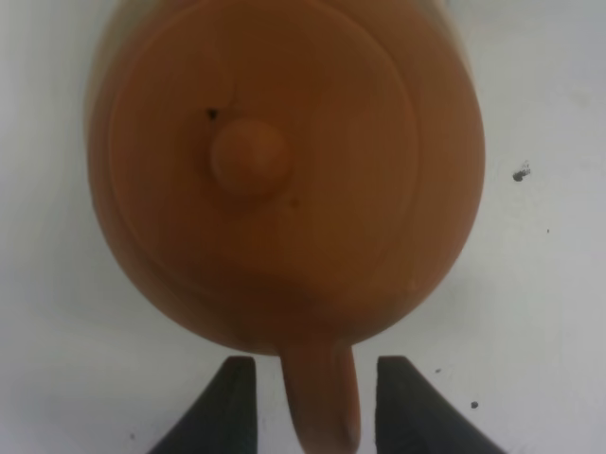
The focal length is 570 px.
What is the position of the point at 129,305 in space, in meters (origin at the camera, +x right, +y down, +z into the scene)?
(-0.051, 0.024, 0.172)

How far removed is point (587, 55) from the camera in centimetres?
14.1

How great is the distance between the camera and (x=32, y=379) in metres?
0.18

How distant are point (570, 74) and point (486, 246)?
0.05 m

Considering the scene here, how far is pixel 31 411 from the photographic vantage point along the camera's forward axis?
18.6 cm

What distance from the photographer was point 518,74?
0.471 ft

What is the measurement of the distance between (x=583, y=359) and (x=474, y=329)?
0.03 meters

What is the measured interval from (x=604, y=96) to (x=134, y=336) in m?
0.14

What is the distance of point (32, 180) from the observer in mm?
165

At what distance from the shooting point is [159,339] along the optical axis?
0.17 meters

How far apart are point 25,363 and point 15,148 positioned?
0.221 feet

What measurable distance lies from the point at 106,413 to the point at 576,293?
14.5 cm

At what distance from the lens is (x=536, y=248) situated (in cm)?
15.9

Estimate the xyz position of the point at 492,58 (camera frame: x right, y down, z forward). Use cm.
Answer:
(4.7, -4.1, 14.3)

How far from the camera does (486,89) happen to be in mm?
146

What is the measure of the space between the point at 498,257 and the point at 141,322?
105 mm

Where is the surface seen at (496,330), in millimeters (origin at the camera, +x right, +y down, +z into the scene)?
(56, 30, 166)

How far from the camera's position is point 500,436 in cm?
17.4
